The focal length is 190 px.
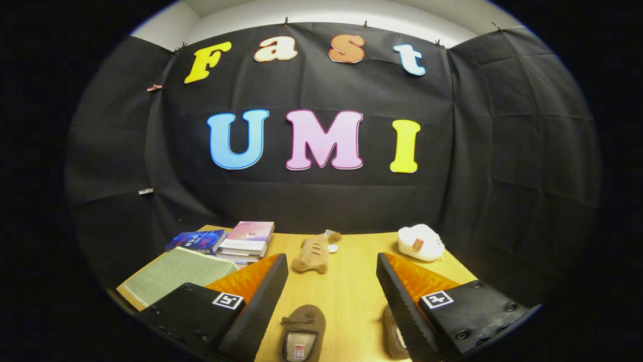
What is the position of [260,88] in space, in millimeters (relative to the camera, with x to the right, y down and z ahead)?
(-307, -515, 770)

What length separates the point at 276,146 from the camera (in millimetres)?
825

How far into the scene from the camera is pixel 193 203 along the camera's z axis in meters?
0.887

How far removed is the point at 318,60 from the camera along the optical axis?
0.757 meters

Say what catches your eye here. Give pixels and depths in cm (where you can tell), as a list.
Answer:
- flat grey-green mat (166, 277)
- tan plush toy (314, 253): 56.7 cm
- blue book (196, 241): 60.4 cm
- wooden table (348, 291): 43.0 cm

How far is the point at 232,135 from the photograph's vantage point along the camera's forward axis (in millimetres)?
805

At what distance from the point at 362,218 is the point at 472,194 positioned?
632mm

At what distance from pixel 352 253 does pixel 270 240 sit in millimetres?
356

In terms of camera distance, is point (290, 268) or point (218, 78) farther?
point (218, 78)

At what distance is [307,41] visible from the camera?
0.727 meters

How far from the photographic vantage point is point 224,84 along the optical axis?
2.472 ft

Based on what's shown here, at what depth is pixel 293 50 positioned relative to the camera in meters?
0.733

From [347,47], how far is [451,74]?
2.296ft

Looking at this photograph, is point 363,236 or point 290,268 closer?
point 290,268

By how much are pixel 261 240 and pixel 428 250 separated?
1.851ft

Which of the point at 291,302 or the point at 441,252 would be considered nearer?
the point at 291,302

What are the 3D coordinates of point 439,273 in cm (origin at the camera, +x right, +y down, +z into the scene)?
(36.3, 34.0, 43.0)

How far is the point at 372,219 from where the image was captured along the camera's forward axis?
2.955 ft
